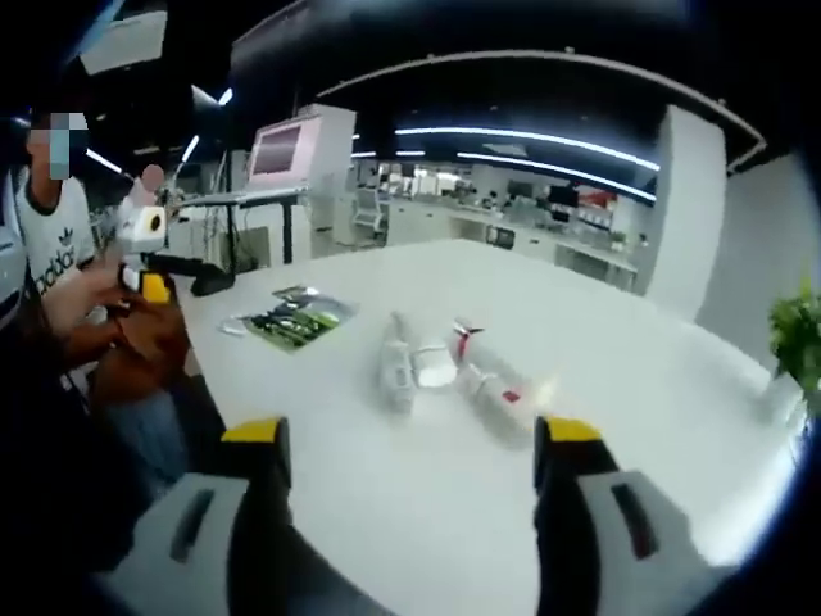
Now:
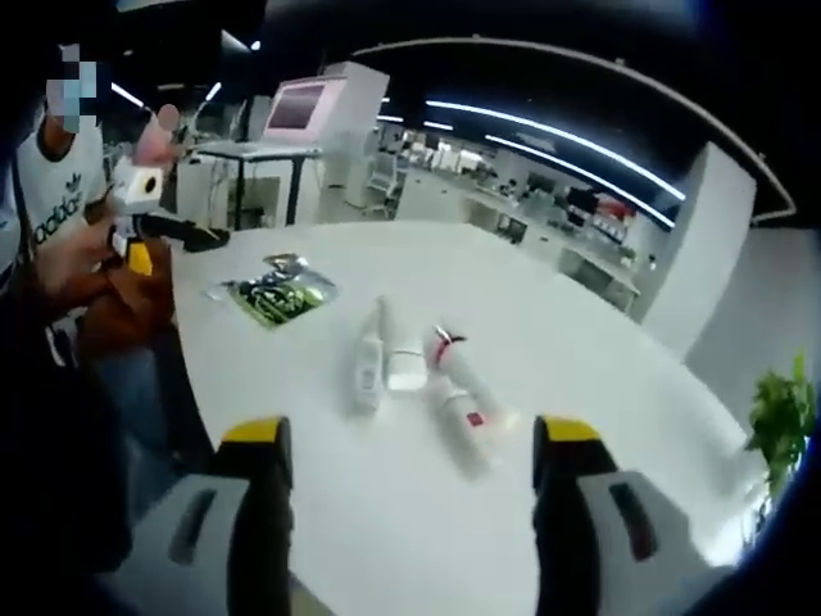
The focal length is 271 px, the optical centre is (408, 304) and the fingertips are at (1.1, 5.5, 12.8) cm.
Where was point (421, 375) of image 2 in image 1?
[451, 367]
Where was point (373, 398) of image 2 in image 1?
[409, 393]
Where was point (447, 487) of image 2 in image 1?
[490, 464]
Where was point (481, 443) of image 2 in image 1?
[521, 417]
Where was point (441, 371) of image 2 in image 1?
[466, 362]
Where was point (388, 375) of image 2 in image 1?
[418, 372]
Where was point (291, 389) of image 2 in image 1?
[323, 400]
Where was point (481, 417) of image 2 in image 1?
[516, 393]
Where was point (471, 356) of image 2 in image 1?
[491, 344]
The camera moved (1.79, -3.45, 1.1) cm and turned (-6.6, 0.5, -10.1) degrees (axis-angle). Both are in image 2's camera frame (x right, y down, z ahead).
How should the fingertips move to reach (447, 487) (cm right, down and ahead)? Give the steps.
Match in image 1: (490, 464)
Lens distortion: too large to triangulate
Estimated depth ≈ 19.7 cm
Right of the camera ≈ 3.4 cm
Down from the camera ≈ 16.0 cm
From the fingertips = (right, down, depth) - fingertips = (3.4, 16.0, 19.7) - (1.1, 5.5, 12.8) = (2.3, 10.5, 6.9) cm
Is that point where the fingertips would close? no
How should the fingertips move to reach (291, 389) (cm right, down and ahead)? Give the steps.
Match in image 1: (323, 400)
Lens distortion: too large to triangulate
Estimated depth ≈ 24.2 cm
Right of the camera ≈ -11.6 cm
Down from the camera ≈ 8.4 cm
From the fingertips = (right, down, depth) - fingertips = (-11.6, 8.4, 24.2) - (1.1, 5.5, 12.8) = (-12.7, 2.9, 11.4) cm
Is that point where the fingertips would close? no
